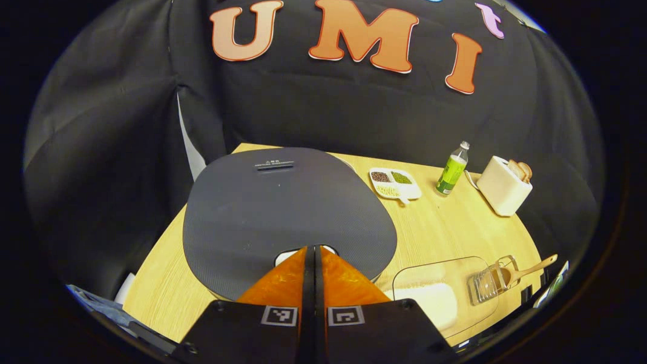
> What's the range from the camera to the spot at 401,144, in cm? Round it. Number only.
71
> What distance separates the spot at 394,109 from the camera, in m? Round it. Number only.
0.61
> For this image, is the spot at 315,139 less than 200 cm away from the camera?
Yes
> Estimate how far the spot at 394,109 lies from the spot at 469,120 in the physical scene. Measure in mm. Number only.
361
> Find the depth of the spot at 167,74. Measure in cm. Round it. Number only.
51
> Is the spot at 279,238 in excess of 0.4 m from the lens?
No
